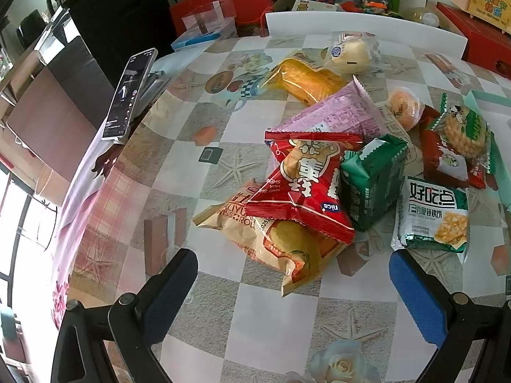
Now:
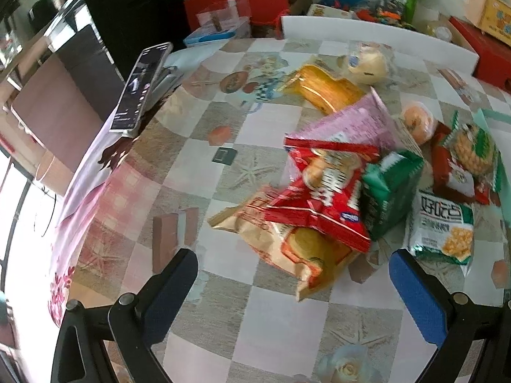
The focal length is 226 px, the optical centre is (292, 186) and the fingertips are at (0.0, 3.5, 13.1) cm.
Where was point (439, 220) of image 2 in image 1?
[430, 206]
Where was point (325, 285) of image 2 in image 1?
[311, 278]
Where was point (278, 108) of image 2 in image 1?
[262, 104]
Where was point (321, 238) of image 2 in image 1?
[304, 230]
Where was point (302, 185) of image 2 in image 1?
[279, 177]
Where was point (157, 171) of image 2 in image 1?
[147, 175]
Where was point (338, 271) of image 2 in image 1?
[325, 264]
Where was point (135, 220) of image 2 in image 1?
[127, 224]
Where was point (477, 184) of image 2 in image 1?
[470, 167]
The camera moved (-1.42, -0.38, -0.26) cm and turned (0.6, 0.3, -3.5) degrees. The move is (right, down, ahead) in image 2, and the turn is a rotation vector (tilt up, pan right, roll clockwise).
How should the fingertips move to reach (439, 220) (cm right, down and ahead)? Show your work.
Same point in image 1: (430, 206)
Lens distortion: too large to triangulate
Estimated depth ≈ 15.3 cm
Right of the camera ≈ 11.9 cm
Down from the camera ≈ 2.7 cm
Offset = (right, down, depth) - fingertips = (11.9, 2.7, 15.3) - (0.0, 3.5, 13.1) = (11.9, -0.8, 2.2) cm
Between the fingers? no
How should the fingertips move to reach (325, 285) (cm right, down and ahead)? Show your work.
Same point in image 1: (311, 278)
Lens distortion: too large to triangulate
Estimated depth ≈ 13.8 cm
Right of the camera ≈ 2.2 cm
Down from the camera ≈ 6.5 cm
Offset = (right, down, depth) - fingertips = (2.2, 6.5, 13.8) - (0.0, 3.5, 13.1) = (2.2, 3.0, 0.7) cm
Between the fingers? no
